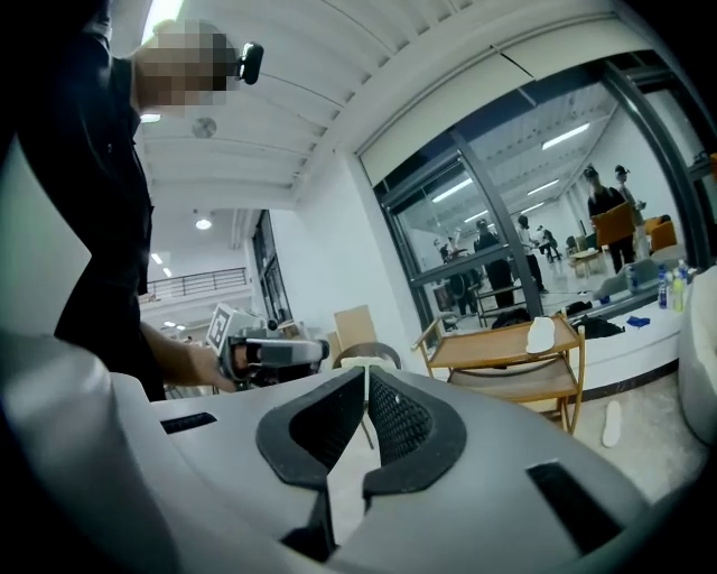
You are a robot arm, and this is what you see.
Looking through the camera, pixel (474, 377) is about 0.79 meters away.
Looking through the camera, pixel (373, 277) is about 1.47 meters away.
Measured from the camera, pixel (345, 271) is 1.73 meters away.
